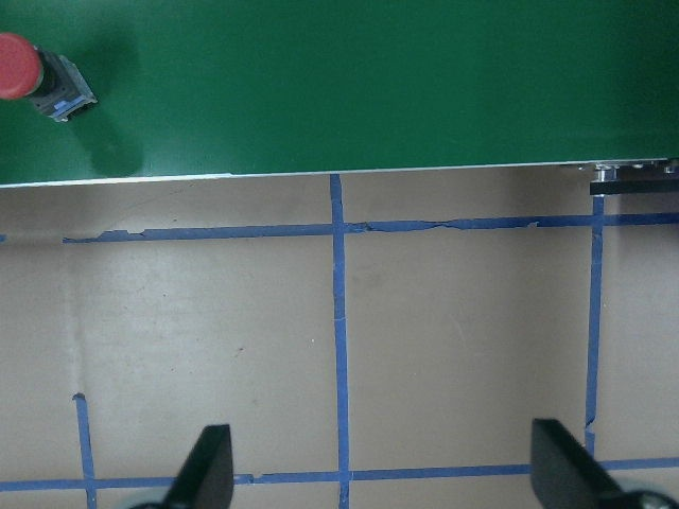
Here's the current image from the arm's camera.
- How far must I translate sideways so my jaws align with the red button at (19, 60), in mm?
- left 203mm
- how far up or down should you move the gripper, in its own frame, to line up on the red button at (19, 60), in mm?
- up 157mm
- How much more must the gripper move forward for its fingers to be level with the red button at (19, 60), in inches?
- approx. 5.8in
